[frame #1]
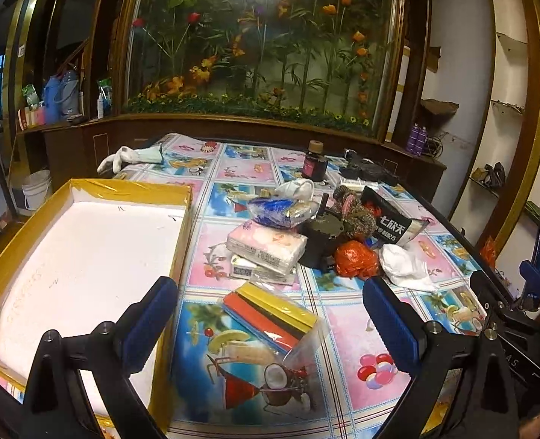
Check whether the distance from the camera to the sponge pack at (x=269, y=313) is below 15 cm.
No
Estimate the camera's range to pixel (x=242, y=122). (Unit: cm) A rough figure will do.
126 cm
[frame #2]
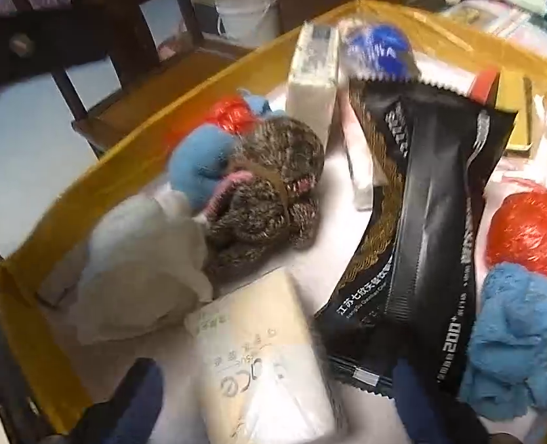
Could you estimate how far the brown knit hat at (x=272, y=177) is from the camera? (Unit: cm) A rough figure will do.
15 cm
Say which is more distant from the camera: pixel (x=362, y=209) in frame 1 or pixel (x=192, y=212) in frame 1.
Pixel (x=192, y=212) in frame 1
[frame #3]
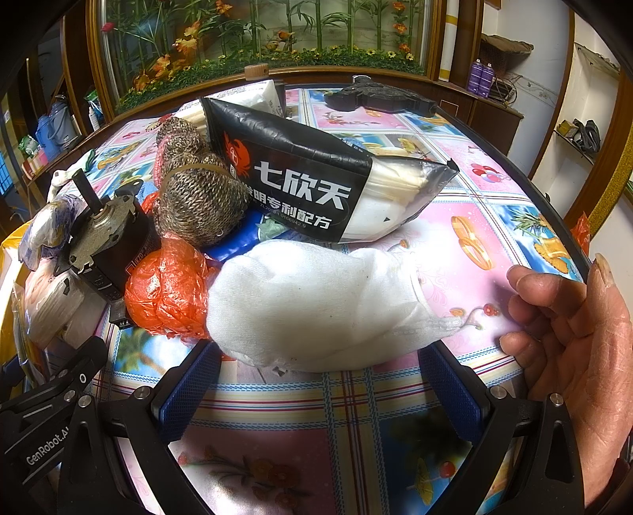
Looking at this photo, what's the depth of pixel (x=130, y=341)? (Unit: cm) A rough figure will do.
13 cm
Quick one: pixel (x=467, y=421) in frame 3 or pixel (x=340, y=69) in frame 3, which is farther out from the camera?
Pixel (x=340, y=69) in frame 3
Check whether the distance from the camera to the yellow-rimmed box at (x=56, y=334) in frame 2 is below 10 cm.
No
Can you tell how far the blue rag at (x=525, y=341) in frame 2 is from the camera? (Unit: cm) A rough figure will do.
11 cm
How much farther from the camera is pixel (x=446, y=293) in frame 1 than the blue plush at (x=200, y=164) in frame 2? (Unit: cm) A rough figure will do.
8 cm
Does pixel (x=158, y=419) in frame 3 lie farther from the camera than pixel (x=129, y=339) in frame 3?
No
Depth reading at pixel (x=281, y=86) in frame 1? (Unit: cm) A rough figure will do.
126 cm
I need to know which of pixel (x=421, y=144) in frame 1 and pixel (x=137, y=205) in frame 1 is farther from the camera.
Pixel (x=421, y=144) in frame 1
